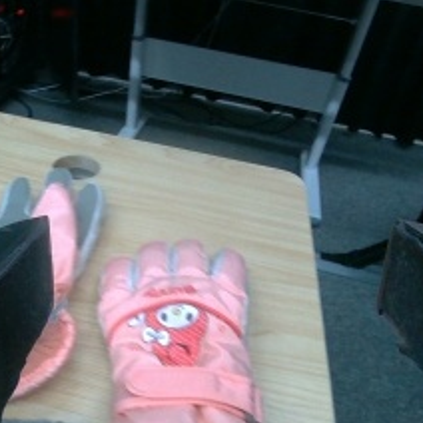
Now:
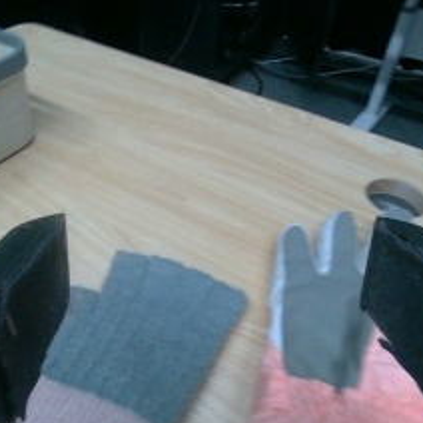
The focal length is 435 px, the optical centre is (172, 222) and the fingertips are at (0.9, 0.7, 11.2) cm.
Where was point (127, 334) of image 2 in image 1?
out of view
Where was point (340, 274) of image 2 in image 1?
[8, 218]
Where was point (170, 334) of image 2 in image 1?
out of view
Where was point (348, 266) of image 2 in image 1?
[16, 212]
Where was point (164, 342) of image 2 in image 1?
out of view
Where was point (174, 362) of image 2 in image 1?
out of view
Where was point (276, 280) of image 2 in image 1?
out of view
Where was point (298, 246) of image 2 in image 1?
out of view
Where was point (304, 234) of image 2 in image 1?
out of view
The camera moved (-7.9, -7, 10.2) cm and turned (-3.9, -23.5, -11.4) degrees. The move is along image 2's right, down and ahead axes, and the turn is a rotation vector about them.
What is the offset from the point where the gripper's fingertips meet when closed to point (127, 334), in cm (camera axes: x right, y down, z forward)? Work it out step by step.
In image 1: out of view, so can't triangulate
Depth ≈ 24.9 cm
Right of the camera = (x - centre x) · depth / focal length = (127 - 172) · 24.9 / 435 = -2.6 cm
Down from the camera = (y - centre y) · depth / focal length = (334 - 222) · 24.9 / 435 = 6.4 cm
From the fingertips = (right, down, depth) - fingertips = (-2.6, 6.4, 24.9) - (0.9, 0.7, 11.2) = (-3.5, 5.7, 13.7) cm
Between the fingers? no
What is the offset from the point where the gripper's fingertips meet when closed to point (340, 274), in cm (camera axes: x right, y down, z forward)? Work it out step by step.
In image 1: (8, 218)
Lens distortion: small
With the camera's turn undone = (8, 218) rotated by (3.9, 23.5, 11.4) degrees = (199, 176)
Disparity in x = 199 - 340 = -141 px
Pixels from centre = 199 - 172 = 27 px
Depth = (focal length · move right - pixels from centre · move ahead) / disparity = (435 · (-7.9) - 27 · 10.2) / (-141) = (-3436.5 - 275.4) / (-141) = -3711.9 / (-141) = 26.3 cm
Right of the camera = (x - centre x) · depth / focal length = (340 - 172) · 26.3 / 435 = 10.2 cm
Down from the camera = (y - centre y) · depth / focal length = (274 - 222) · 26.3 / 435 = 3.1 cm
From the fingertips = (right, down, depth) - fingertips = (10.2, 3.1, 26.3) - (0.9, 0.7, 11.2) = (9.3, 2.4, 15.1) cm
Between the fingers? no
